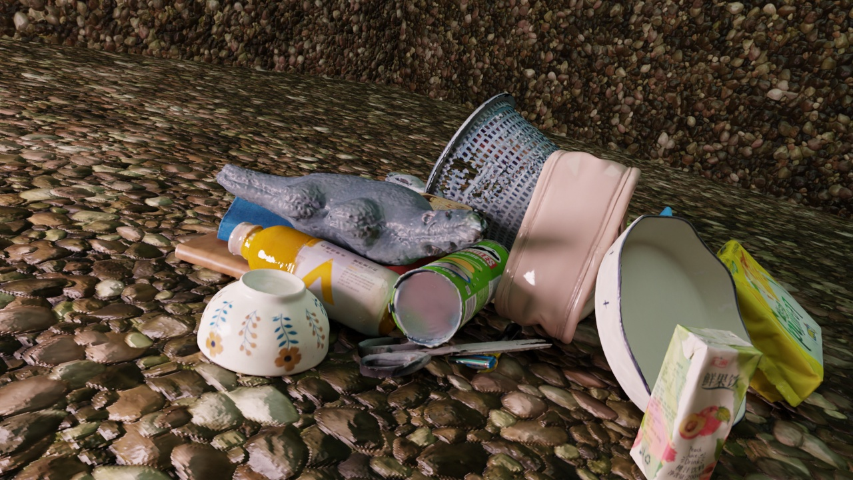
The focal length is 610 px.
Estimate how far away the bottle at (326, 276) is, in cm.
61.3
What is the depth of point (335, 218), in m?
0.605
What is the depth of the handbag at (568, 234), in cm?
69.5
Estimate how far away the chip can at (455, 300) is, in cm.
63.8
